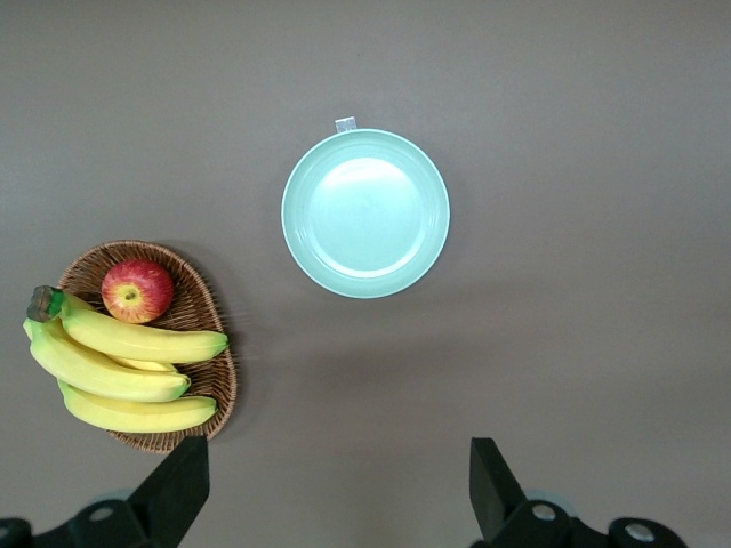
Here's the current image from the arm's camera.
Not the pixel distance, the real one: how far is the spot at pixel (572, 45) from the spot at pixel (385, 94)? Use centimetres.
22.0 centimetres
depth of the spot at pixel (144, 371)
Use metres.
0.529 metres
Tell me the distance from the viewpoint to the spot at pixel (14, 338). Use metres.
0.586 metres
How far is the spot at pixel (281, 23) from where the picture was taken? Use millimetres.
507 millimetres
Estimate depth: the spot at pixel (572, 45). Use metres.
0.501 metres
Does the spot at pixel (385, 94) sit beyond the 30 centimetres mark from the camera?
Yes
